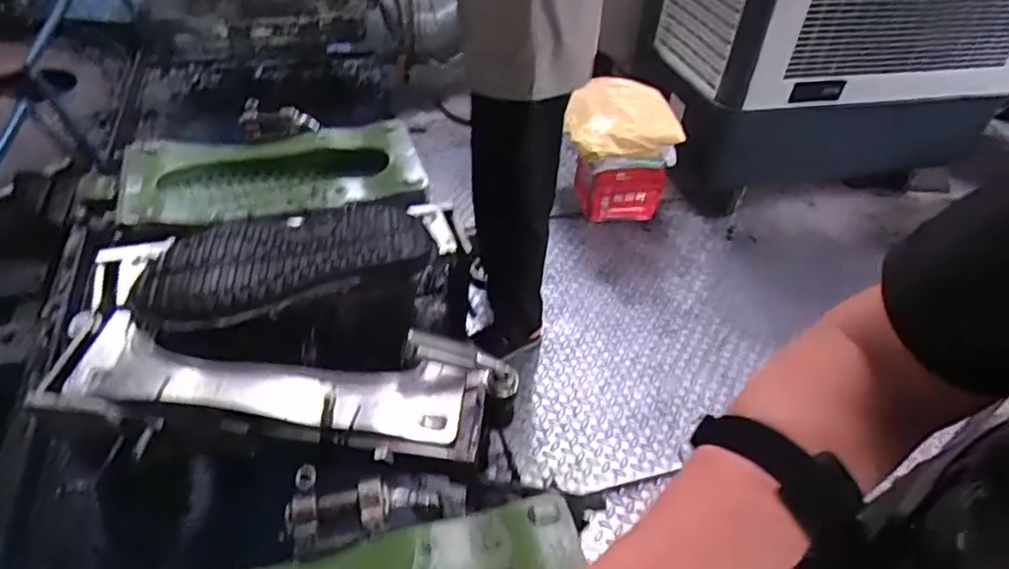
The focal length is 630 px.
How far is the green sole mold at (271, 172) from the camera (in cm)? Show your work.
Opposite edges: (118, 190), (422, 164)
Actual span ~ 39.3 cm
Span in the image = sqrt((422 - 118)**2 + (190 - 164)**2) = 305 px
Distance = focal length * actual span / span in the image = 630 * 39.3 / 305 = 81.2 cm
